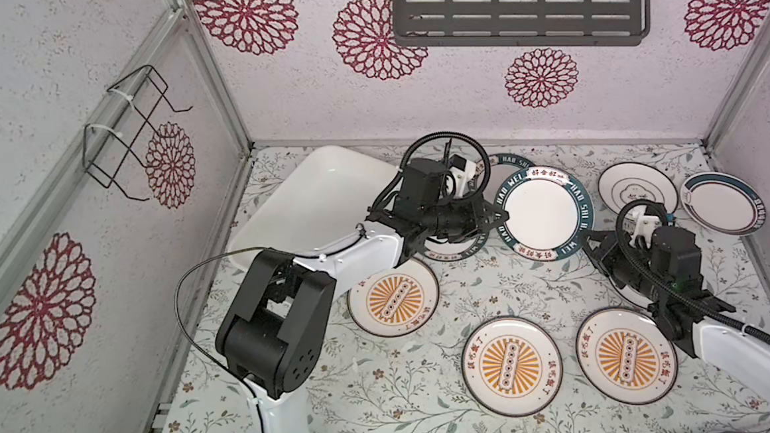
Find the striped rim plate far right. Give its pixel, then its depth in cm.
(724, 204), 111.9 cm
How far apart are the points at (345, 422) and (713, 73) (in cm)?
107.2
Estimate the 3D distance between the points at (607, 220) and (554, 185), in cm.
25.0
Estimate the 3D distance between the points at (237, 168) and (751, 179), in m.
1.251
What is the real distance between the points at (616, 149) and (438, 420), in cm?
77.4
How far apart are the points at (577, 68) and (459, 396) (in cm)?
75.2
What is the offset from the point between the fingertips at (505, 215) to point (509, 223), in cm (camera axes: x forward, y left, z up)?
-1.1, -0.6, -1.4
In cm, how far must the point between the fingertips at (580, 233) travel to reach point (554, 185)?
10.1
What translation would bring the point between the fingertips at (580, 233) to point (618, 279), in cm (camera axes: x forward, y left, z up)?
-8.5, -4.0, -6.7
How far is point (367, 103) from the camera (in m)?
1.191
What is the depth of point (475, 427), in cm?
82.2
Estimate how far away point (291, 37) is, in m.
1.058
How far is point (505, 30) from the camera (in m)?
0.960
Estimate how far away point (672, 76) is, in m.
1.154
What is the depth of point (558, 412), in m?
0.834
